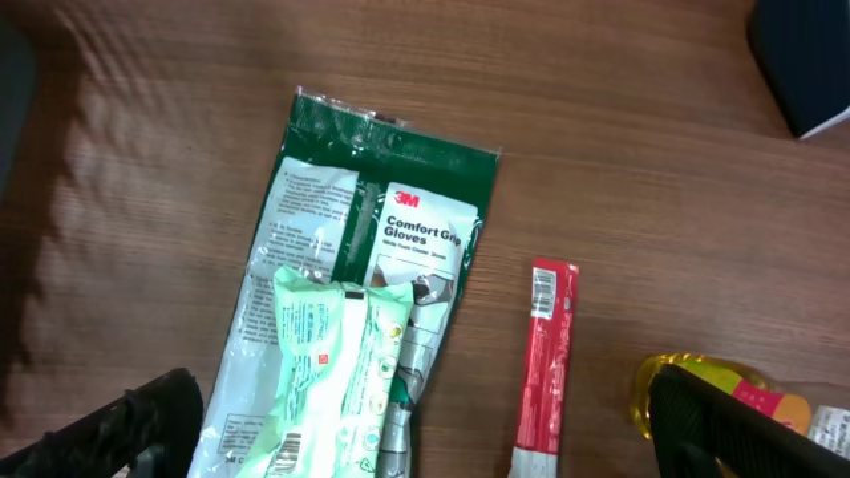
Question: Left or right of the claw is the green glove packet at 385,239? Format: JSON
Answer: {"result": "left"}

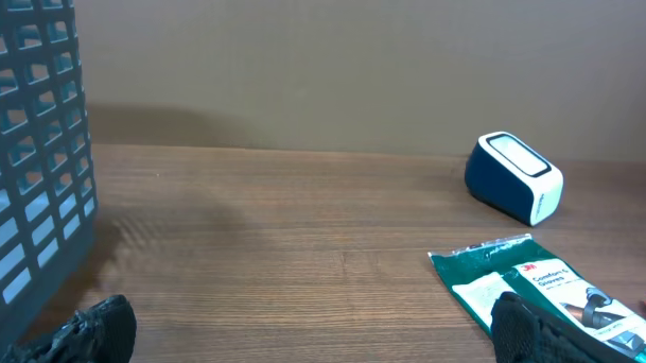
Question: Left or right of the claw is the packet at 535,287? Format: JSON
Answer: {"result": "right"}

